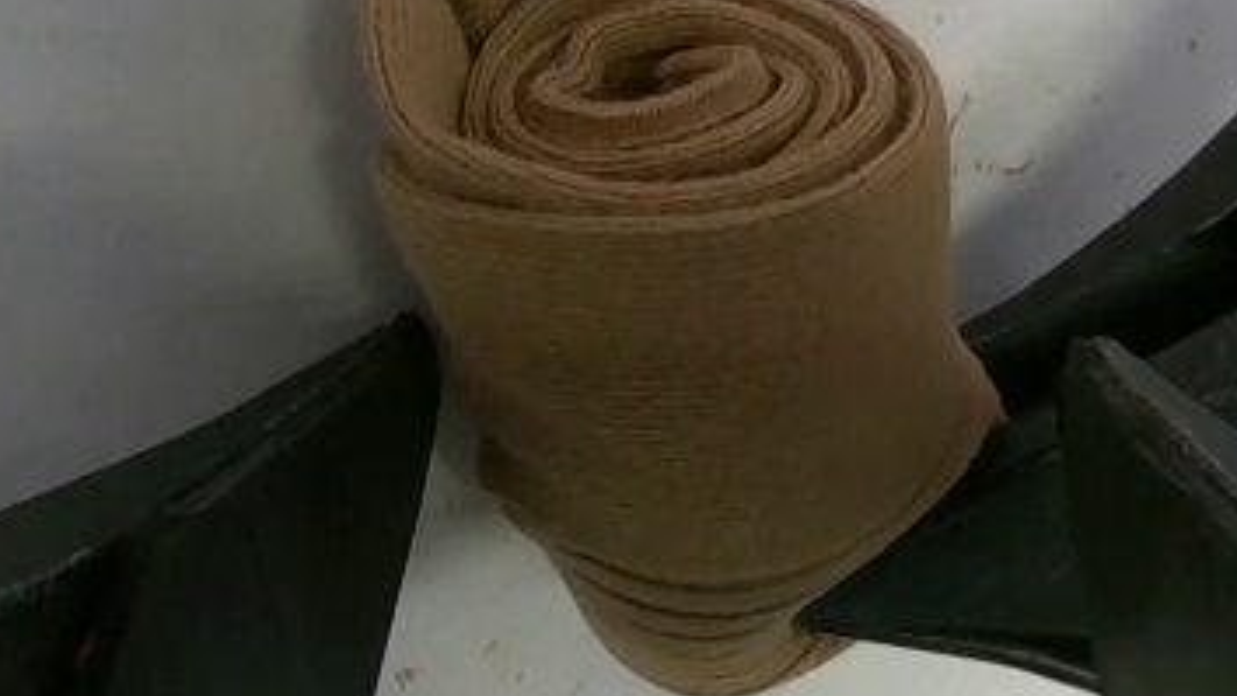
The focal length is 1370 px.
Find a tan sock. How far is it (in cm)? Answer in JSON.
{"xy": [665, 302], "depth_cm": 12.6}
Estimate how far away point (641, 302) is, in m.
0.126
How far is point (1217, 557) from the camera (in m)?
0.095
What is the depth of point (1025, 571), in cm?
16.9
